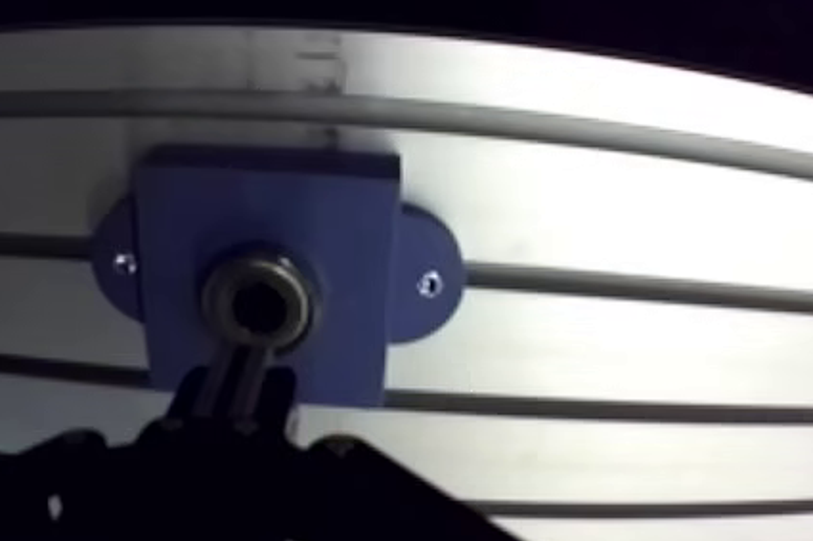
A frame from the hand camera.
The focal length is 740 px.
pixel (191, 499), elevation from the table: 5 in
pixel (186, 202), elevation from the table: 1 in
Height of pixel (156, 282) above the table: 1 in
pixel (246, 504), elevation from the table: 5 in
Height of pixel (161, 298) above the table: 1 in
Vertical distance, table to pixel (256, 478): 5 in
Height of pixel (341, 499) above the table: 5 in
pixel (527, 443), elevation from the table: 0 in
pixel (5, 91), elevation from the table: 0 in
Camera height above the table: 8 in
